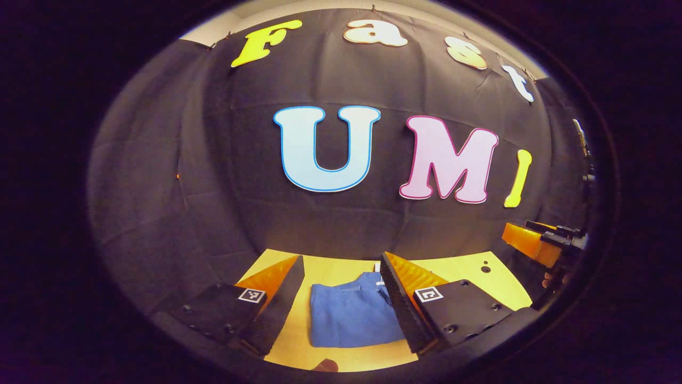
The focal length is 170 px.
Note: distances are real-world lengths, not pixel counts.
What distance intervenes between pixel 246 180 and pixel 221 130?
0.858 feet

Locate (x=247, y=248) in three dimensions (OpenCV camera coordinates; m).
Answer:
(-0.493, 0.322, 0.759)

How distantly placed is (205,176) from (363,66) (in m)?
0.783

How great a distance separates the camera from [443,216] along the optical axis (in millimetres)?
539

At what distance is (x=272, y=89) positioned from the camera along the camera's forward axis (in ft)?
1.459

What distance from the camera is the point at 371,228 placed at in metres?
0.597

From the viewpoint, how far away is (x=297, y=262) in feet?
0.423

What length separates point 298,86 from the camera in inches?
17.34

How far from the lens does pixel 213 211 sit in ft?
2.059

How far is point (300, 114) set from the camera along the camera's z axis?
18.51 inches

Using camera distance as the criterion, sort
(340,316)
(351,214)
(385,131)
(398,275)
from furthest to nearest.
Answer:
(351,214) > (385,131) > (340,316) > (398,275)

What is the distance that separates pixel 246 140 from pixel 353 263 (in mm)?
675

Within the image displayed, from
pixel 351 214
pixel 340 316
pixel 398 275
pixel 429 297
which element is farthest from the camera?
pixel 351 214

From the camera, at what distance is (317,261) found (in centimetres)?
64.8

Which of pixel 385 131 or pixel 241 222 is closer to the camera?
pixel 385 131

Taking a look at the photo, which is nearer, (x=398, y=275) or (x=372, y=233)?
(x=398, y=275)

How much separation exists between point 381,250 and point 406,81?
69.3cm

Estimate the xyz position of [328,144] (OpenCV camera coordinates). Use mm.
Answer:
(-39, -174, 502)

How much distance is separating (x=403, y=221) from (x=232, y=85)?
89.6 centimetres

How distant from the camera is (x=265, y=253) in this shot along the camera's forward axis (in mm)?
679

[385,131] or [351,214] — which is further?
[351,214]

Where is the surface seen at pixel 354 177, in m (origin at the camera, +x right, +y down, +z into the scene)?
(0.040, -0.062, 0.528)

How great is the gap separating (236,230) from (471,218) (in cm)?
105.6
